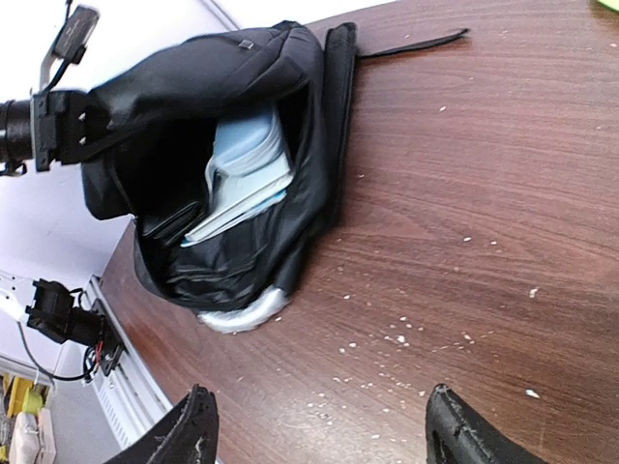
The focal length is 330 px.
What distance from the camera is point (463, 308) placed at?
0.213m

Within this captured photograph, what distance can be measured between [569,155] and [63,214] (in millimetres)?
831

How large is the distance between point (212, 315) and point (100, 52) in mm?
644

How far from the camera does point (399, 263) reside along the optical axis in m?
0.259

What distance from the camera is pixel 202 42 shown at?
0.845 feet

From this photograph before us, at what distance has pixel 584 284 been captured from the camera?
0.167m

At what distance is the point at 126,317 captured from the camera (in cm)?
46.6

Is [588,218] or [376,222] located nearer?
[588,218]

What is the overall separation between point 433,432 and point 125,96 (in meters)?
0.297

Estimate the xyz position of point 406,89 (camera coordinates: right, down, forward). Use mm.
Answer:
(108, -164, 350)

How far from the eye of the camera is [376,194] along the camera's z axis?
304mm

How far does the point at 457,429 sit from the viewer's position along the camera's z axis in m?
0.071

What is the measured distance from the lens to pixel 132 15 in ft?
1.867

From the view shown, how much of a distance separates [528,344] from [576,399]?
0.171ft

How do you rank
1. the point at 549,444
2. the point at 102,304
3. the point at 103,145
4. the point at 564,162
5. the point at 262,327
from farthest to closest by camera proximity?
the point at 102,304 > the point at 262,327 > the point at 103,145 > the point at 564,162 > the point at 549,444

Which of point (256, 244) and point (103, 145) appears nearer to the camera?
point (103, 145)

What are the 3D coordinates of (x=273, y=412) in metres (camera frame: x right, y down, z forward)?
(-0.036, 0.159, 0.254)

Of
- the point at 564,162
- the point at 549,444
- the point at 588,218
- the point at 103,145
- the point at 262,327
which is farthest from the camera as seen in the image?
the point at 262,327

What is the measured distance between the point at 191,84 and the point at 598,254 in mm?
336

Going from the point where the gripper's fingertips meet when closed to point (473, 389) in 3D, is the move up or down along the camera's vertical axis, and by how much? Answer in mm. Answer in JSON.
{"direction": "down", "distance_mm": 51}

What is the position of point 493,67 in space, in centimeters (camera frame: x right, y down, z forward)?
(19.7, -17.8, 29.2)

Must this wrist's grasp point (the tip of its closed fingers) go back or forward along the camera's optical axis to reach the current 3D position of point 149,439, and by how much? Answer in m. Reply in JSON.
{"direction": "back", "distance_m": 0.030}

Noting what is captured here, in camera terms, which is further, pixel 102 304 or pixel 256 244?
pixel 102 304

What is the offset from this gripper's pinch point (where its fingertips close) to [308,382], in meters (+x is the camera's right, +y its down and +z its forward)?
(-0.007, 0.071, 0.159)

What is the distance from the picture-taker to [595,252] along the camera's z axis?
6.71 inches

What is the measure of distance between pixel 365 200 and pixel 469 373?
7.16 inches

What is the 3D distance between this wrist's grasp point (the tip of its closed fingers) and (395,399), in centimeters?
14.5
